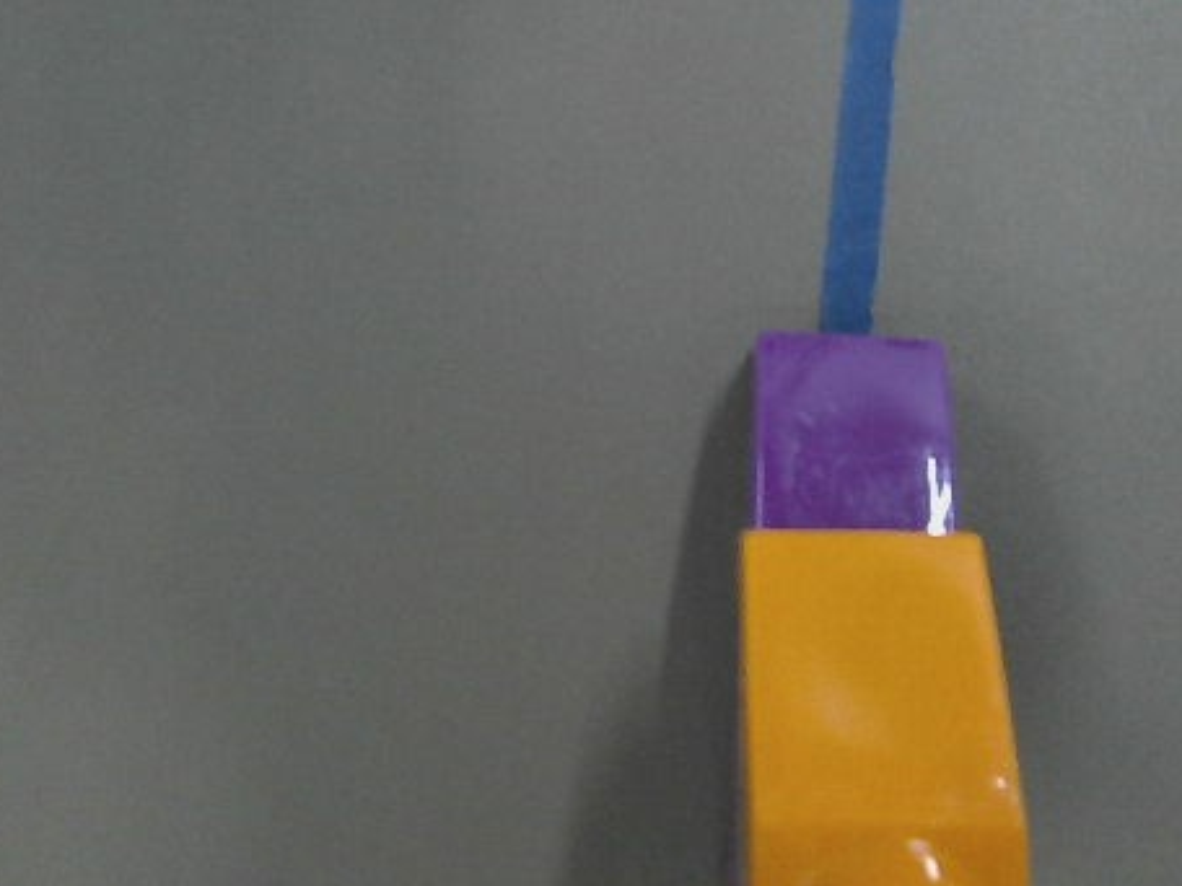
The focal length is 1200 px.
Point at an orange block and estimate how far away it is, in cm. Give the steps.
Position in the image: (880, 739)
Endpoints: (745, 720), (1009, 720)
Apparent size = 1009 - 745 = 264 px
True size ≈ 3.3 cm
Distance = focal length · true size / apparent size = 1200 · 3.3 / 264 = 15.0 cm
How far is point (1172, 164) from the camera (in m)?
0.223
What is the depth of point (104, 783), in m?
0.207
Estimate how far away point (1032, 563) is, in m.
0.211
